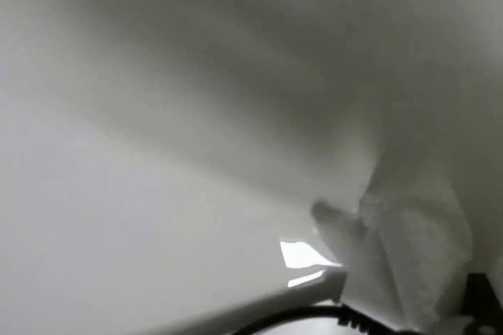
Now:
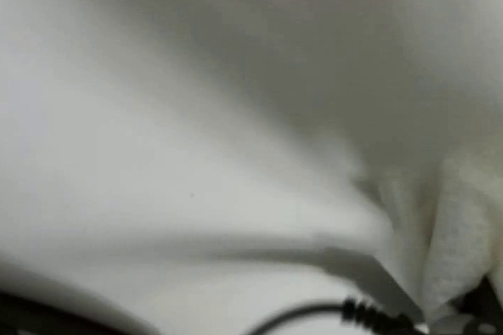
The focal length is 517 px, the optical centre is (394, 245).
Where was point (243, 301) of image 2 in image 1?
out of view
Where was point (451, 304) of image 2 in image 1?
moved
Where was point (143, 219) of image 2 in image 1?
out of view
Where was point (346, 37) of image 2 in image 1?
out of view
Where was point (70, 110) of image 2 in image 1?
out of view
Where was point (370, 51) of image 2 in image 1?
out of view
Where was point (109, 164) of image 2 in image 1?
out of view
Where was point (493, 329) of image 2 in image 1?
on the gripper
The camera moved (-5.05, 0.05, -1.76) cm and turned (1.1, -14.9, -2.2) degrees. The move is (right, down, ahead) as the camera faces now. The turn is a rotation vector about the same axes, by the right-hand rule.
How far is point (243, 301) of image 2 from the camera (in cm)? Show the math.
In image 1: out of view, so can't triangulate
Depth ≈ 16.7 cm
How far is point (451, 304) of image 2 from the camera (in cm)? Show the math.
In image 1: it moved, so can't triangulate
Depth ≈ 15.2 cm
